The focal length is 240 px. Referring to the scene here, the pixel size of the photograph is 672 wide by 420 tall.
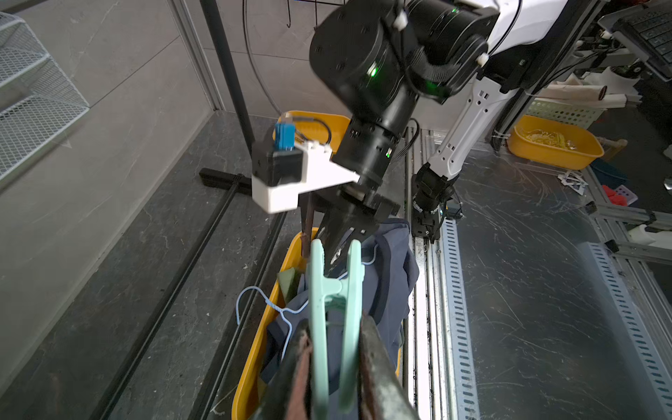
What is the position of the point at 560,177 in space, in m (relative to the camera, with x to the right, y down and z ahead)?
(0.708, -0.067, 0.738)

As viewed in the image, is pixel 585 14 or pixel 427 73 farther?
pixel 585 14

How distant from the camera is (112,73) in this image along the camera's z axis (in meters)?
0.546

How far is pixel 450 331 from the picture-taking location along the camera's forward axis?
0.493 m

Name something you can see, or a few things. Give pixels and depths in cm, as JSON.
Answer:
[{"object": "mint green clothespin", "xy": [333, 291], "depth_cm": 9.1}]

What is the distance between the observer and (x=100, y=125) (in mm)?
535

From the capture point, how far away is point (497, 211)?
665 millimetres

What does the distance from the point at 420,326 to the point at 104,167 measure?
0.795 metres

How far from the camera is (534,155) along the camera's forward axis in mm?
754

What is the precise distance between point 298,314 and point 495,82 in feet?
1.584

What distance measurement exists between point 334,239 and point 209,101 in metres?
0.878

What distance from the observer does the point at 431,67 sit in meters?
0.214

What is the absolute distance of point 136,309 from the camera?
1.626 ft

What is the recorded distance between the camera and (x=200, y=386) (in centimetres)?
42.8

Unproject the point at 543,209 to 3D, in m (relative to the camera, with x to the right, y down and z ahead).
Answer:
(0.595, 0.024, 0.673)

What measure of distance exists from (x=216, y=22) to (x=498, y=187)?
79.3cm

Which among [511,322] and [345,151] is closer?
[345,151]

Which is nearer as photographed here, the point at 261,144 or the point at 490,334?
the point at 261,144
